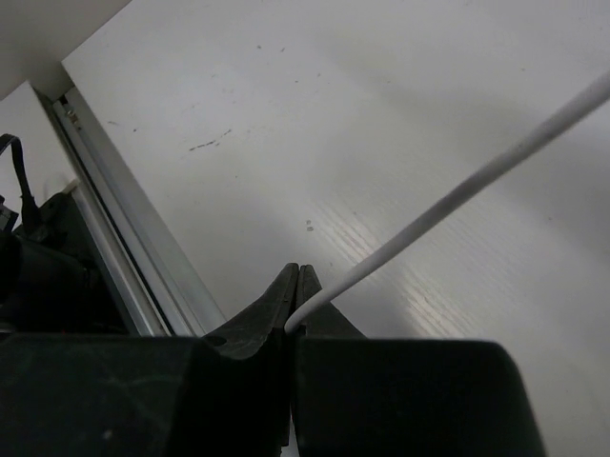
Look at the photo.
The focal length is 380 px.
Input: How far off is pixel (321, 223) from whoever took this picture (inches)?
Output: 10.0 in
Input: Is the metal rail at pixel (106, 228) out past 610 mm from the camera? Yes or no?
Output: No
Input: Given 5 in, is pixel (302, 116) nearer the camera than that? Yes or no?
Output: No
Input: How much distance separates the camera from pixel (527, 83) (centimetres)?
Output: 24.6 cm
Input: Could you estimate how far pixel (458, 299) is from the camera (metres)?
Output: 0.209 m
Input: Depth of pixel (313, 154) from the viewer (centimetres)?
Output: 27.6 cm
